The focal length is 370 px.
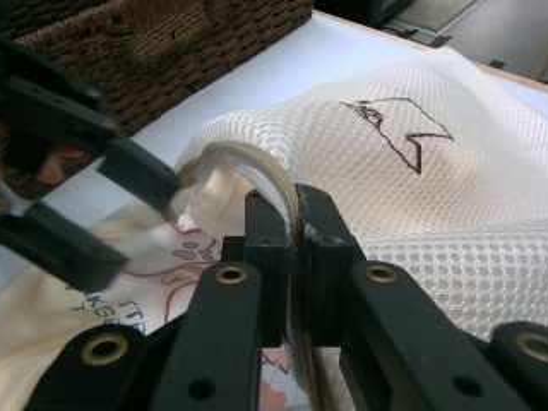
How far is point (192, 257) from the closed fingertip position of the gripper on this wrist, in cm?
13.9

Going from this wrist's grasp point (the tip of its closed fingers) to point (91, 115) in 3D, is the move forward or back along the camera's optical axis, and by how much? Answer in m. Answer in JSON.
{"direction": "forward", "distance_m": 0.060}

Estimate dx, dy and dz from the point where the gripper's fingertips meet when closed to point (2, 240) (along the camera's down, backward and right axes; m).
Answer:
(0.006, -0.012, -0.099)

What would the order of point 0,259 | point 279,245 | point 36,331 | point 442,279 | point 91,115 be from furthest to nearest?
point 0,259, point 36,331, point 91,115, point 442,279, point 279,245

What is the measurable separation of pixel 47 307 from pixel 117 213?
7.8 cm

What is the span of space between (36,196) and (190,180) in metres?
0.21

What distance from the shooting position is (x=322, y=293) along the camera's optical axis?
0.269ft

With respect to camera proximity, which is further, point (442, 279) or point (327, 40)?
point (327, 40)

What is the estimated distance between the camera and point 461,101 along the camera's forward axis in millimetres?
293

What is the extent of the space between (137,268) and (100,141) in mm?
96

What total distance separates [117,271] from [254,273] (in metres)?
0.09

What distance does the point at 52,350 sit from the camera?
22.9 cm

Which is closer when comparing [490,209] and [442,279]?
[442,279]

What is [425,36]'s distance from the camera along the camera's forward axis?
1483mm

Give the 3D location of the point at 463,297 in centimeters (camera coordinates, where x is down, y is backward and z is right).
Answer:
(3.0, -12.5, 6.3)

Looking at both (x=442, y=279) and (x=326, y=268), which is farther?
(x=442, y=279)

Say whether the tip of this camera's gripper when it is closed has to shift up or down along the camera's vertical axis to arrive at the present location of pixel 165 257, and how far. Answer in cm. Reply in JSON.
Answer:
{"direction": "down", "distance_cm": 2.7}

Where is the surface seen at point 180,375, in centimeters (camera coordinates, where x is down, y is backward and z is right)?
(2.3, -4.9, -1.3)

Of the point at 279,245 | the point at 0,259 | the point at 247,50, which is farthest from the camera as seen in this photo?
the point at 247,50

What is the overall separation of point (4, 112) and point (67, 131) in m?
0.03

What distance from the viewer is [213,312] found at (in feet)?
0.20

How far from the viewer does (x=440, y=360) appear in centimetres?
5.3

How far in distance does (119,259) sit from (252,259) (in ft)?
0.25

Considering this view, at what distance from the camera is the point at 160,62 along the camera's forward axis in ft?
1.10

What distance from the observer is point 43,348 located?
0.23 meters

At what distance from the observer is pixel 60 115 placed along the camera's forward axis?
165mm

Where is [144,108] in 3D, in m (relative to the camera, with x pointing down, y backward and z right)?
(-0.092, -0.348, -0.122)
